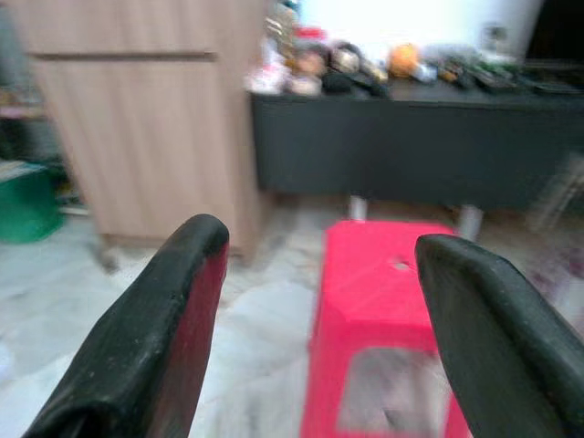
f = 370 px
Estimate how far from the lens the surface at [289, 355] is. 99.6cm
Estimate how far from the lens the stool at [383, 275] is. 63.5cm
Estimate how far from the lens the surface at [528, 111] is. 98.9cm
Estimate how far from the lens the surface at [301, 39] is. 121.4cm
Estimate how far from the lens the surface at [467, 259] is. 7.8cm
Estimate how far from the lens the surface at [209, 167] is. 109.2cm
